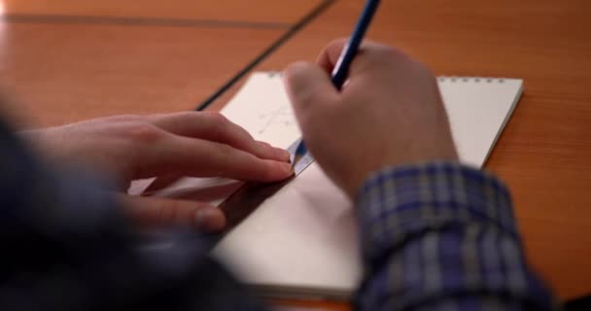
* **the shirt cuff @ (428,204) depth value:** 23 inches
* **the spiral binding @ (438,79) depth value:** 34 inches
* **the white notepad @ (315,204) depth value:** 27 inches
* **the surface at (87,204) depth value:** 17 inches
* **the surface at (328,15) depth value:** 41 inches
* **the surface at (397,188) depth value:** 24 inches
